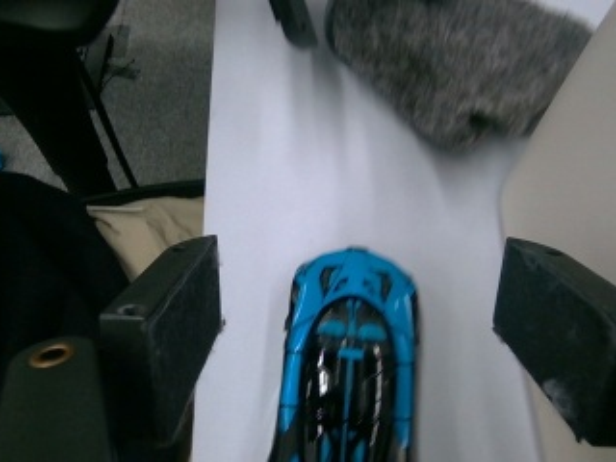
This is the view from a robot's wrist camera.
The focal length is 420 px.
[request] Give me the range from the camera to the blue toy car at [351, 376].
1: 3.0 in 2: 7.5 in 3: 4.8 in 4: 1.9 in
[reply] 2
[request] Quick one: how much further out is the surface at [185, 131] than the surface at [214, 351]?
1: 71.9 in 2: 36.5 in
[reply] 2
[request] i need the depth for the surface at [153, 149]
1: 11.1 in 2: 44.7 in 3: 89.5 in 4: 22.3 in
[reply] 2
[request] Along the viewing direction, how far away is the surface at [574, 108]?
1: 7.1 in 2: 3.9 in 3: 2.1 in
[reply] 1
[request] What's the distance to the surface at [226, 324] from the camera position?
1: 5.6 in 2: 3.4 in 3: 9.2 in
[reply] 3
